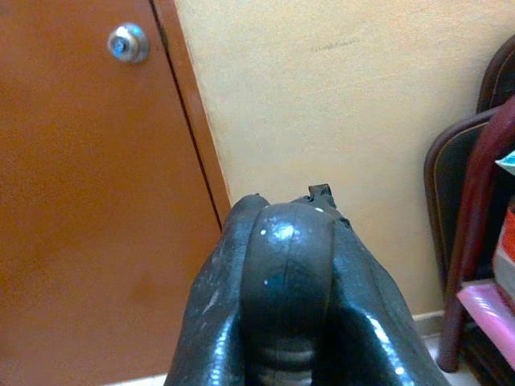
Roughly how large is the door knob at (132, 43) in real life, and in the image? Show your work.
Real span ≈ 6.7 cm
Edges: (107, 43), (148, 43)
Apparent span = 148 - 107 = 41 px
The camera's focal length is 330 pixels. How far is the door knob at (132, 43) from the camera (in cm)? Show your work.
Depth = focal length · real span / apparent span = 330 · 6.7 / 41 = 53.9 cm
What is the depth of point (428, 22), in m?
0.559
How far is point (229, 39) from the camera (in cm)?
56.1
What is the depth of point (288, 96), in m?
0.608
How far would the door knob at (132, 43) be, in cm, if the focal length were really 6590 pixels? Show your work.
Depth = focal length · real span / apparent span = 6590 · 6.7 / 41 = 1076.9 cm
